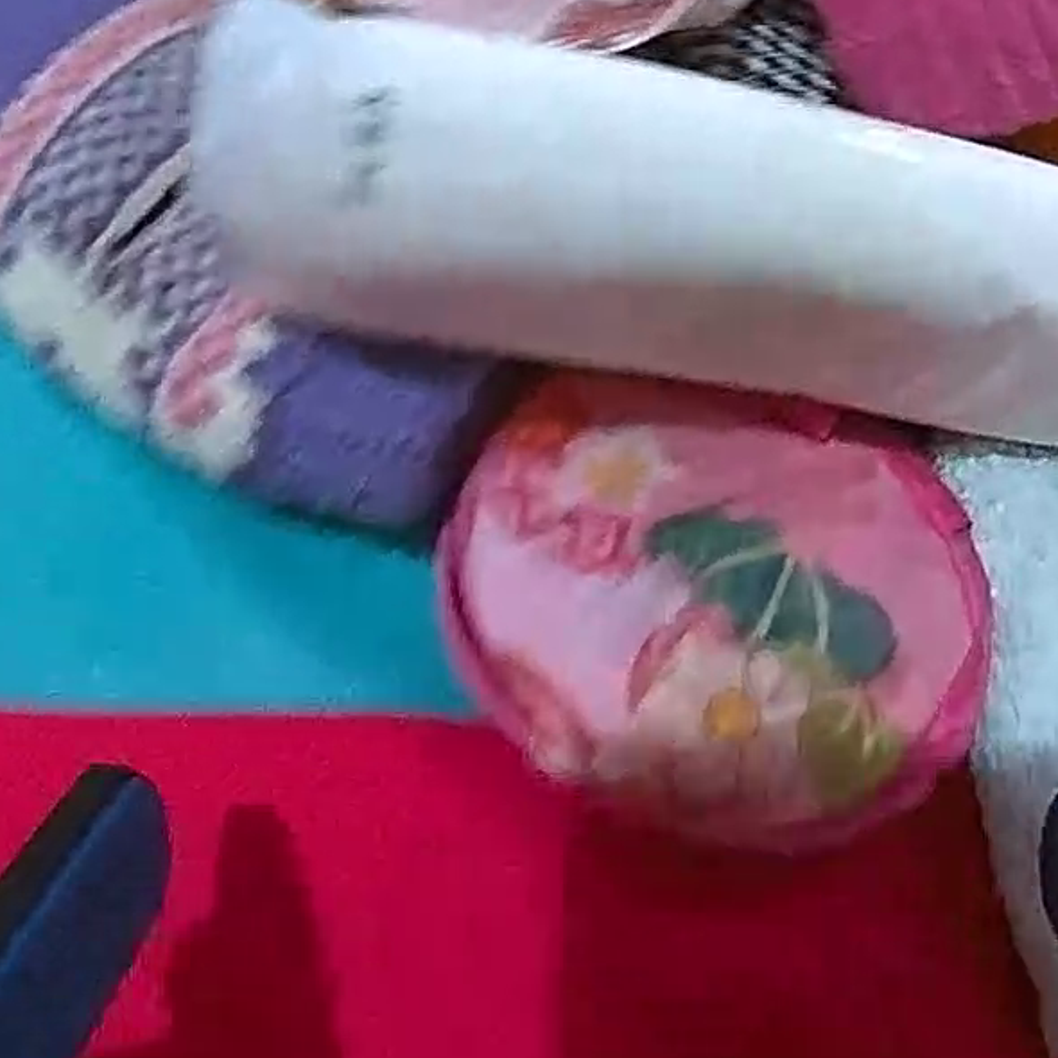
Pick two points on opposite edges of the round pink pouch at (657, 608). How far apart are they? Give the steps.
Physical size ≈ 7.3 cm
Opposite edges: (440, 575), (991, 659)
Size in the image = √((991 - 440)² + (659 - 575)²) = 557 px
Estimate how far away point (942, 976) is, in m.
0.134
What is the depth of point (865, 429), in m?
0.151
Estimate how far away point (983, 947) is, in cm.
13.7
